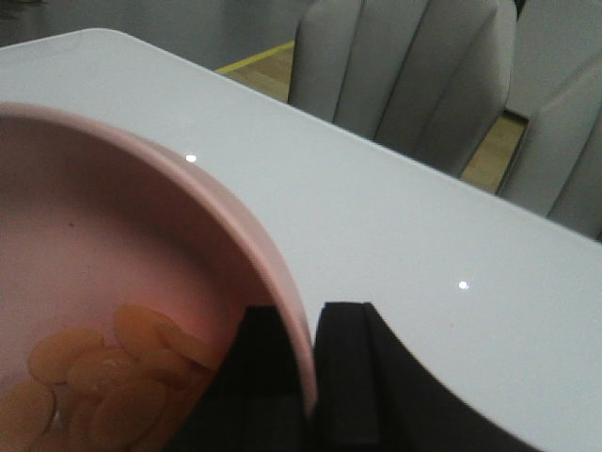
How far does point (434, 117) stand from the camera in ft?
3.541

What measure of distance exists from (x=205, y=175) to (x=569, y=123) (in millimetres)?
982

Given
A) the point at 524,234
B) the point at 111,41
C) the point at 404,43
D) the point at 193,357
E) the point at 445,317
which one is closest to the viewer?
the point at 193,357

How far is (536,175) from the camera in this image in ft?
3.157

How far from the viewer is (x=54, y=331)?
0.154 meters

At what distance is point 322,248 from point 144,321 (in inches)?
13.48

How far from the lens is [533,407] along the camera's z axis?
15.00 inches

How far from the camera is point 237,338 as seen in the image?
9.8 cm

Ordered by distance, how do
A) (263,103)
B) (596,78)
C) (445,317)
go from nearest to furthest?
(445,317), (263,103), (596,78)

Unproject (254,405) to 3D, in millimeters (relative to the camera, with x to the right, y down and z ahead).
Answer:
(-7, 31, 77)

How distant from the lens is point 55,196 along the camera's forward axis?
0.442 feet

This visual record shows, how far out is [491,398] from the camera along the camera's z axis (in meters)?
0.378

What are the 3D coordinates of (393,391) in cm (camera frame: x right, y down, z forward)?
(1.6, 3.0, 7.9)

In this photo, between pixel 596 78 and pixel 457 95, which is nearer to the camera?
pixel 596 78

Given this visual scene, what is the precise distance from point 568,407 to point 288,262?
10.58 inches

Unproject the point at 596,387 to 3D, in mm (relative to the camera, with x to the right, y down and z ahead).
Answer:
(263, 152, 411)

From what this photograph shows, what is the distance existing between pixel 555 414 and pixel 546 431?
0.021 metres

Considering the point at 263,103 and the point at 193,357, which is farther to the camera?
the point at 263,103

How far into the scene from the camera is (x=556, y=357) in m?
0.430

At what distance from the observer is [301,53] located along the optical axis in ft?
3.584

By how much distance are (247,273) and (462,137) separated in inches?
38.28

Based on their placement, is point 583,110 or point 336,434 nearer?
point 336,434

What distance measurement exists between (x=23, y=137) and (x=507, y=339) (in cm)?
43.3
